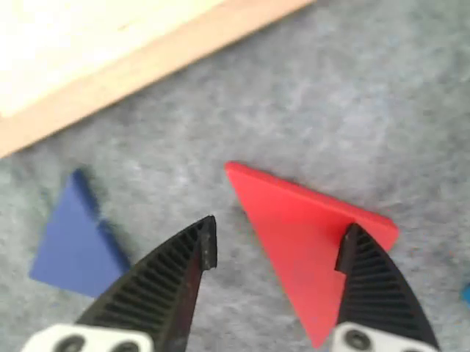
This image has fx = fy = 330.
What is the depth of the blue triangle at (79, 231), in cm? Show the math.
Real span ≈ 3.0 cm
Opposite edges: (48, 221), (120, 245)
Span in pixels = √((120 − 48)² + (245 − 221)²) = 76 px
Depth = focal length × real span ÷ span in pixels = 330 × 3.0 ÷ 76 = 13.0 cm
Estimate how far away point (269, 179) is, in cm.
12.3
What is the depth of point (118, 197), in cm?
13.4
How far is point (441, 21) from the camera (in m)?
0.102
